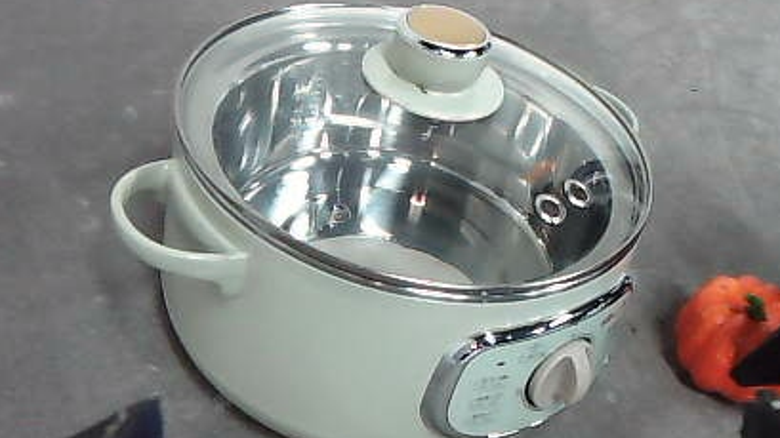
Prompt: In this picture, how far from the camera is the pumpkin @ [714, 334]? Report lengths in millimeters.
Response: 512

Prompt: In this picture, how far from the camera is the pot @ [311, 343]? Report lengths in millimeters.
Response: 371

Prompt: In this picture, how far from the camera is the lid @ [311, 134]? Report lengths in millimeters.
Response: 501

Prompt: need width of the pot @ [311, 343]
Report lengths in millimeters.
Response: 234

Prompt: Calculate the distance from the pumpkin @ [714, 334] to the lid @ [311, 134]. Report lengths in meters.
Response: 0.264

